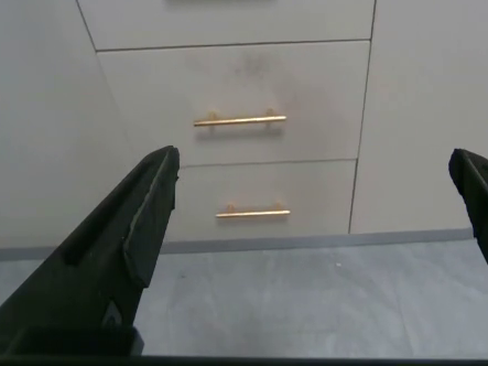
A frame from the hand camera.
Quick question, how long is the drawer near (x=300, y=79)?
15.7 in
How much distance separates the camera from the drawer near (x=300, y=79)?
22.3 in
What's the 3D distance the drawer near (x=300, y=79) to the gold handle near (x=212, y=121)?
6.3 in
